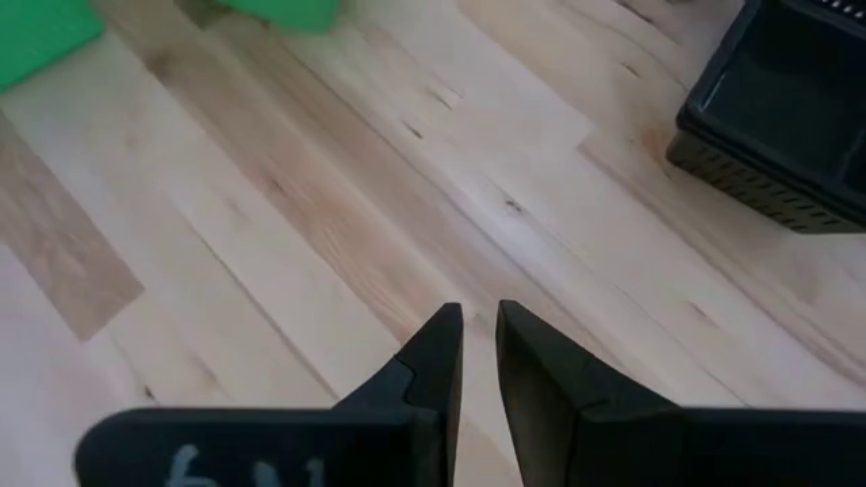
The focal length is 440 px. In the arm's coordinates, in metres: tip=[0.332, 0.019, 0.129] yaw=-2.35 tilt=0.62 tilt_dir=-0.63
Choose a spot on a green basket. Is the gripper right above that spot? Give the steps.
Green basket: pixel (46, 26)
Spot straight below the gripper: (480, 340)
Gap right in the picture ≈ -0.277 m
Gap up in the picture ≈ 0.198 m
Picture right, in the arm's axes = (cos(yaw), sin(yaw)) = (cos(-2.35), sin(-2.35)) = (-0.703, -0.711)
Picture up, in the arm's axes = (-sin(yaw), cos(yaw)) = (0.711, -0.703)
Move = gap right · picture right + gap up · picture up = -0.277 · (-0.703, -0.711) + 0.198 · (0.711, -0.703) = (0.336, 0.058) m
Goal = tip + move = (0.332, 0.019) + (0.336, 0.058) = (0.668, 0.077) m
Length of the move = √(0.336² + 0.058²) = 0.341 m
Lined up (within 0.02 m)? 0.341 ≥ 0.02, so no
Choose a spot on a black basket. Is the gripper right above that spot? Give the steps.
Black basket: pixel (771, 121)
Spot straight below the gripper: (480, 340)
Gap right in the picture ≈ 0.151 m
Gap up in the picture ≈ 0.109 m
Picture right, in the arm's axes = (cos(yaw), sin(yaw)) = (cos(-2.35), sin(-2.35)) = (-0.703, -0.711)
Picture up, in the arm's axes = (-sin(yaw), cos(yaw)) = (0.711, -0.703)
Move = gap right · picture right + gap up · picture up = 0.151 · (-0.703, -0.711) + 0.109 · (0.711, -0.703) = (-0.029, -0.184) m
Goal = tip + move = (0.332, 0.019) + (-0.029, -0.184) = (0.303, -0.165) m
Length of the move = √((-0.029)² + (-0.184)²) = 0.186 m
Lined up (within 0.02 m)? 0.186 ≥ 0.02, so no
